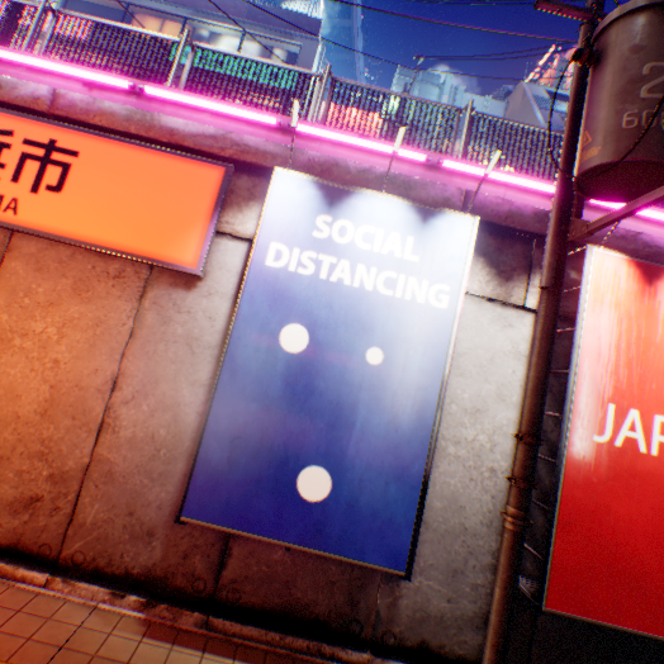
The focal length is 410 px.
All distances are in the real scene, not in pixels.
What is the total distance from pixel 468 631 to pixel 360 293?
4479 mm

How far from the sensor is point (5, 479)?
516 centimetres

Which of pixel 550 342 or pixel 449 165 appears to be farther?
pixel 449 165

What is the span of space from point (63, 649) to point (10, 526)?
180cm

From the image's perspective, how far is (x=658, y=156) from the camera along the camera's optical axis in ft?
10.9

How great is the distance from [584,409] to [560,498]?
1083mm

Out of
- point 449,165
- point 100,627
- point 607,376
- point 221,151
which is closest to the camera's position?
point 100,627

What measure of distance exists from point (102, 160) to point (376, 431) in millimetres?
5246

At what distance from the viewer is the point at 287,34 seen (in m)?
17.6

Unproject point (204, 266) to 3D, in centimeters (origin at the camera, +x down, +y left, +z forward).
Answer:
(-92, 178, 550)

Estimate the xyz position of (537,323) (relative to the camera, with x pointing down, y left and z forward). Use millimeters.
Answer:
(-103, -2179, 4421)

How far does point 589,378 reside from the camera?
17.0 feet

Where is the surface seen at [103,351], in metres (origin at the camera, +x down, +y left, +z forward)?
(0.25, 3.10, 5.37)

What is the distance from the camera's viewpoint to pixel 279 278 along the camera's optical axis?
16.3ft

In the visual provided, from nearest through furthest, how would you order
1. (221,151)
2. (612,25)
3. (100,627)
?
(612,25)
(100,627)
(221,151)

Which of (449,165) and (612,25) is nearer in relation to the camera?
(612,25)

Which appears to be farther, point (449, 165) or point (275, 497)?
point (449, 165)

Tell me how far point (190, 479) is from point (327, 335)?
2.30 meters

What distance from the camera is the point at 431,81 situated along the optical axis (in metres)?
19.4

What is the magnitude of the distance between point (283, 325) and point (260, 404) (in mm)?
983

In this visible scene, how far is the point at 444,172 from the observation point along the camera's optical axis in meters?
6.32

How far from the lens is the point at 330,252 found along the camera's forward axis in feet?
16.6

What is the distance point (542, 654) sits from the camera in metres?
5.51
